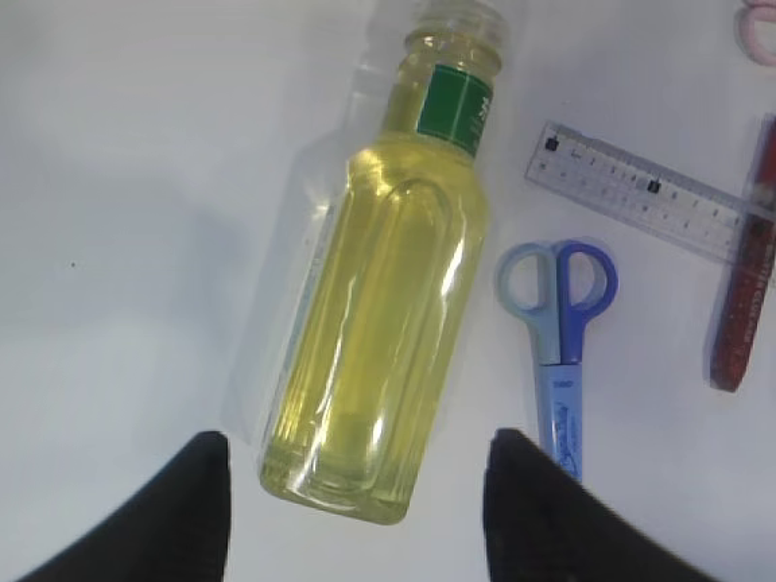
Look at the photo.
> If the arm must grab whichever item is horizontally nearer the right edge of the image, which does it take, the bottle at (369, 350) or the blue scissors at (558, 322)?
The blue scissors
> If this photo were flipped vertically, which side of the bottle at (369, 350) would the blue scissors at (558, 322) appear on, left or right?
Right
